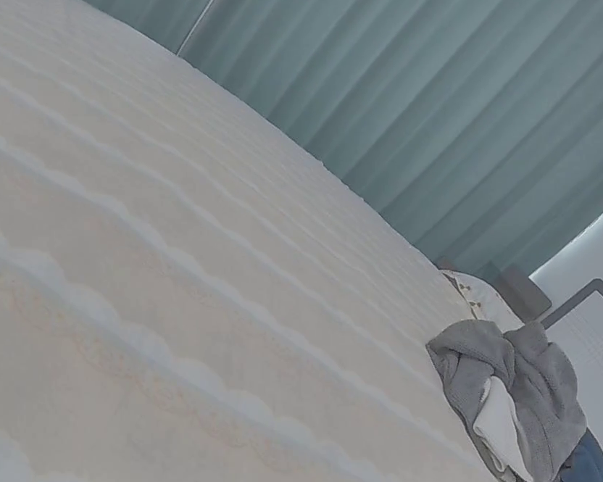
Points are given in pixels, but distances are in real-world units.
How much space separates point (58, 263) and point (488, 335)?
1.620ft

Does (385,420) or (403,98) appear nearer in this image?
(385,420)

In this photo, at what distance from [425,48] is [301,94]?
0.48 meters

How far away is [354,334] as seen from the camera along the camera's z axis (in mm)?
315

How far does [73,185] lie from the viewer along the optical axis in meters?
0.19

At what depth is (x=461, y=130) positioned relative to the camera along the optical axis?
4.882 feet

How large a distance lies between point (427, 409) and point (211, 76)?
4.611ft

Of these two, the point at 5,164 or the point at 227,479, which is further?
the point at 5,164

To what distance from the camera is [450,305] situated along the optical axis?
933 mm

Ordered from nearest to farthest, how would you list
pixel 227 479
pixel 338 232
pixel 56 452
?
pixel 56 452
pixel 227 479
pixel 338 232

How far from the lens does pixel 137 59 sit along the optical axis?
66.4 cm

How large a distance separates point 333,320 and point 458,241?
1.49 metres

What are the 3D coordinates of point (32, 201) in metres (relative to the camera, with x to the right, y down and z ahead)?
(-0.129, -0.028, 0.160)

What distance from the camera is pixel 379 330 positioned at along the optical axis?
1.225ft

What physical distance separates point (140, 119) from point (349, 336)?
29.0 cm

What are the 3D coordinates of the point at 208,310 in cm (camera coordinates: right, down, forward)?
(-4.9, 3.6, 19.2)

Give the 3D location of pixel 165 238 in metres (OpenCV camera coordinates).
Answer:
(-0.080, -0.004, 0.217)

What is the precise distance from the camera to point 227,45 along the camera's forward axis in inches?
54.01

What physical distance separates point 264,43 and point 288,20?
0.391ft

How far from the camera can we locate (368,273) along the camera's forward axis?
1.703 ft

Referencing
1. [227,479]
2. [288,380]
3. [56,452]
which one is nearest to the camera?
[56,452]

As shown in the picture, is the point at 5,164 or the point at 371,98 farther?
the point at 371,98

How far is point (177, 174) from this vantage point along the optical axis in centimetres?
30.8
